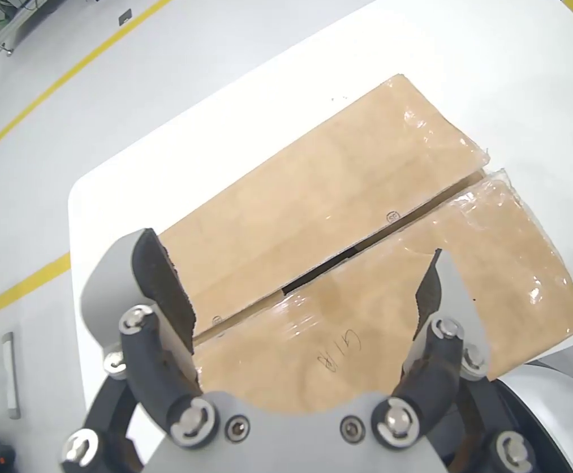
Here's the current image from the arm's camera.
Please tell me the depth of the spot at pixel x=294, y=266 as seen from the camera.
0.229 meters from the camera.

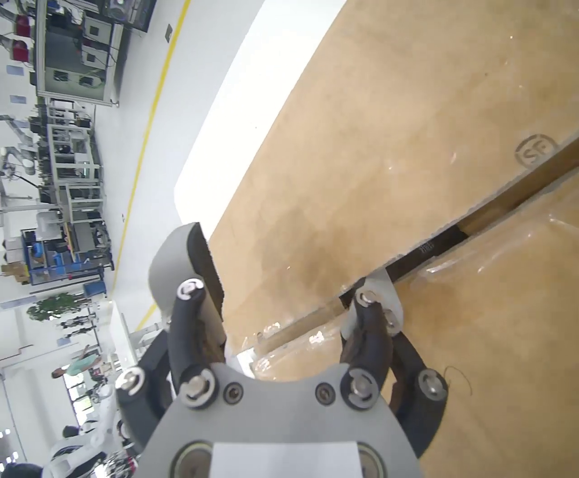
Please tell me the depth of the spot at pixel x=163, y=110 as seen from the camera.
1.931 meters from the camera.

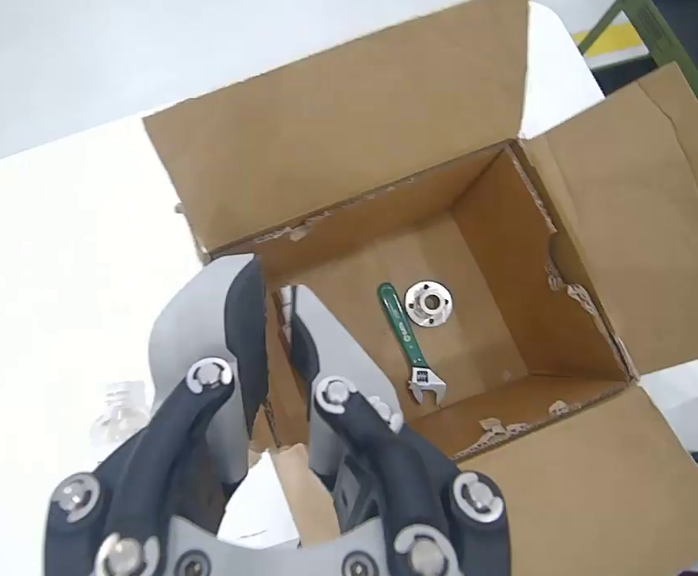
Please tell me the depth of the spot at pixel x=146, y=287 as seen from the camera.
0.477 meters from the camera.

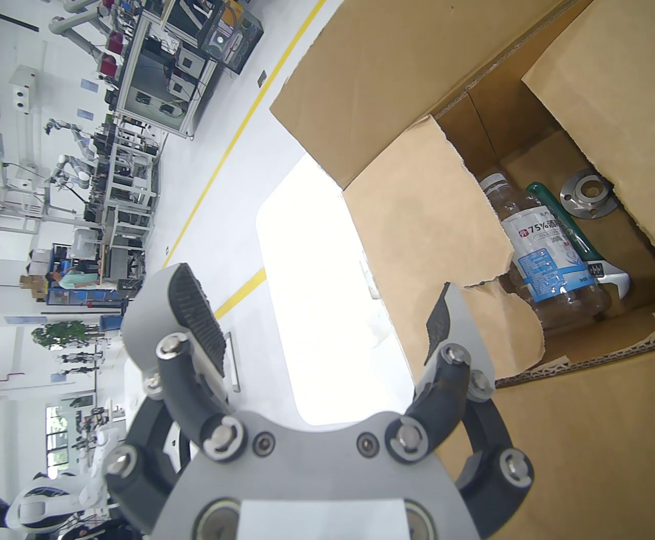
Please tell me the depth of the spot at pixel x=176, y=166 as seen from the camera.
3.582 meters from the camera.

